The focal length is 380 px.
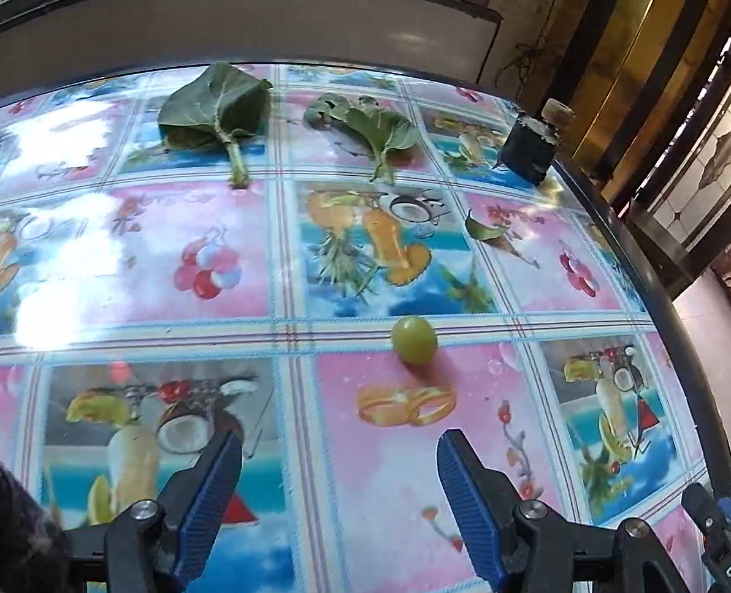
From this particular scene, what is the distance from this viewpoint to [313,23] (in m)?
0.912

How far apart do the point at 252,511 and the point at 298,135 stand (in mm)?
303

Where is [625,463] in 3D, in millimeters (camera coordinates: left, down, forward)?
(-176, 104, 190)

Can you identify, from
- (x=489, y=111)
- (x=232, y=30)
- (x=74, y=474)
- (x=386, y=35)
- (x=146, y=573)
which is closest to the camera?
(x=146, y=573)

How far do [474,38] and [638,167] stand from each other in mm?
845

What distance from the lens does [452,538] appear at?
0.147 metres

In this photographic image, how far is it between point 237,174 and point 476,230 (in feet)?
0.615

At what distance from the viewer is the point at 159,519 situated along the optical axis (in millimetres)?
61

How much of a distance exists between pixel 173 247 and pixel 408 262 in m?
0.151

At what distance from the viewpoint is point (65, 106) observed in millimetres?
285

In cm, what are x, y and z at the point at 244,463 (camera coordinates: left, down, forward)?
(5.3, 7.3, 14.9)

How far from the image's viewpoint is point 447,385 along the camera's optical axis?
198mm

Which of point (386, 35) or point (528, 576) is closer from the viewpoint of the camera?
point (528, 576)

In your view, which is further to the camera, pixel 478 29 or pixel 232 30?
pixel 478 29

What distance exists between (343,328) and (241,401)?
68 millimetres

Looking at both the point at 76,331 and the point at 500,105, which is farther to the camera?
the point at 500,105

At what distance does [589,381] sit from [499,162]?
0.848 ft

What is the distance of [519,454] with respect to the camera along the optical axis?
0.594 feet

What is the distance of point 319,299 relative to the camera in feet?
0.699

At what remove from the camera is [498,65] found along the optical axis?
1.146 metres

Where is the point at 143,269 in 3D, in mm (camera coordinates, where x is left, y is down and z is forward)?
(131, -19, 197)

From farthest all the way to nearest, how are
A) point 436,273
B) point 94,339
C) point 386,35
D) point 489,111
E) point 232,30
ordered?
point 386,35, point 232,30, point 489,111, point 436,273, point 94,339

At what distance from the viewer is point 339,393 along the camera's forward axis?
0.594 ft
